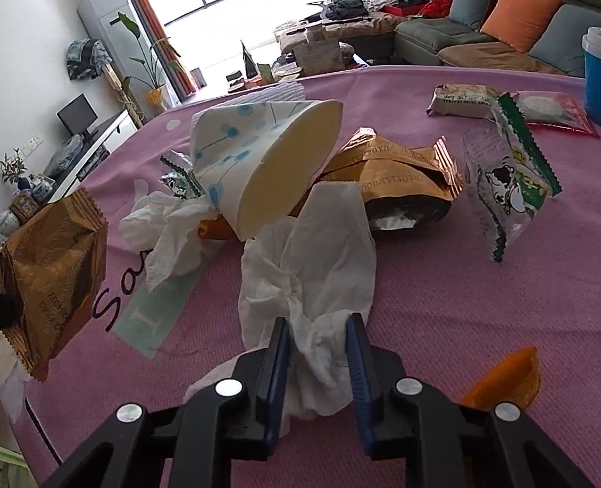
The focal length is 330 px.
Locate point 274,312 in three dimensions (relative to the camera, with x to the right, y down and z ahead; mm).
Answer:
(-11, 27, 128)

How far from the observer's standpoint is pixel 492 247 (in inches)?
5.15

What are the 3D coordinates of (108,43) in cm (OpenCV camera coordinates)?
(-192.6, -197.6, 236.7)

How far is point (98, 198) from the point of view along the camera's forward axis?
314mm

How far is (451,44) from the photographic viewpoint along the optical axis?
1290 millimetres

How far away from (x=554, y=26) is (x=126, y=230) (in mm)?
1601

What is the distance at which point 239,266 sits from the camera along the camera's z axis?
17.6 centimetres

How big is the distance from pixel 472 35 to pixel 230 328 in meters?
1.874

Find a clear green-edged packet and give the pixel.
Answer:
(510, 182)

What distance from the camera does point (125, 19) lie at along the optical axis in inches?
89.05

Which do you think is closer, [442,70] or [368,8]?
[442,70]

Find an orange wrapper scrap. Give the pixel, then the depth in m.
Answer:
(507, 379), 0.086 m

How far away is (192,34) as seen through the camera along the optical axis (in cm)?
382.2

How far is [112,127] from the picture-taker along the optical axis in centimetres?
226.7

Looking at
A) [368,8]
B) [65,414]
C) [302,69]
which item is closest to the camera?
[65,414]

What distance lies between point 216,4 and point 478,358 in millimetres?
5164

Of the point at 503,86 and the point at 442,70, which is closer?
the point at 503,86

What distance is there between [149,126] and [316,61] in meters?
0.746

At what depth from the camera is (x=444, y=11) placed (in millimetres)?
1637
